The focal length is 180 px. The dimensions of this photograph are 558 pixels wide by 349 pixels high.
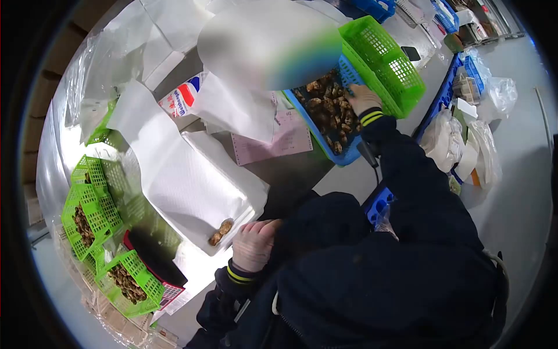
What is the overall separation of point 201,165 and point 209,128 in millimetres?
120

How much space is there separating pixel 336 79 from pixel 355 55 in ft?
0.351

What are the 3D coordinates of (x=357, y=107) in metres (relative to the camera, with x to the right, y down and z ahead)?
(0.166, -0.172, 0.414)

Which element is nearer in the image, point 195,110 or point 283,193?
point 195,110

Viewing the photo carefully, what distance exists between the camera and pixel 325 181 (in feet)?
3.594

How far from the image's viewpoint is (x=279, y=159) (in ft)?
1.914

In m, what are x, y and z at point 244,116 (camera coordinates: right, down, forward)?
(-0.137, -0.167, 0.484)

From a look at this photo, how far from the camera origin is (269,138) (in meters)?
0.524

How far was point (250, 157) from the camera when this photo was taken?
52.0cm

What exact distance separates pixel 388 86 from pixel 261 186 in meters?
0.569

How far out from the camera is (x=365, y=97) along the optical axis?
1.261 ft

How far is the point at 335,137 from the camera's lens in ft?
1.722

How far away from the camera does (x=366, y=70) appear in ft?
1.406

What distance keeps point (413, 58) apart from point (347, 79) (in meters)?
0.511

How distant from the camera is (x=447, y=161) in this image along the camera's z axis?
47.59 inches

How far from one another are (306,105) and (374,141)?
0.715 ft

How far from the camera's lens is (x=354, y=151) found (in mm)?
503

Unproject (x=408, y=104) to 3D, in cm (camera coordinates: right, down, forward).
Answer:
(39.9, -24.2, 48.7)

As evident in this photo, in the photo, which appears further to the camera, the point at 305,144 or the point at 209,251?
the point at 305,144

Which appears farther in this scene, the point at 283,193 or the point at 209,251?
the point at 283,193

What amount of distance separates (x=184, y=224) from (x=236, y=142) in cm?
28.2
